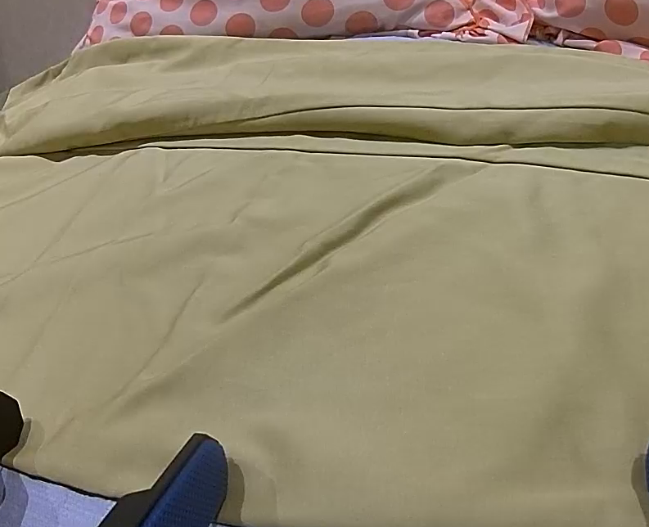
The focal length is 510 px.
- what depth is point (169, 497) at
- 8.6 cm
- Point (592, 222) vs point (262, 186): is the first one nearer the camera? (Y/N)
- Y
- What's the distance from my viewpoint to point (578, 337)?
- 12.5 cm
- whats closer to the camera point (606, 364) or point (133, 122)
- Point (606, 364)
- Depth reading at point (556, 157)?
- 20.1 cm
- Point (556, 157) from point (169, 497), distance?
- 19.6 cm
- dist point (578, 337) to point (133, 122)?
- 26.9 cm
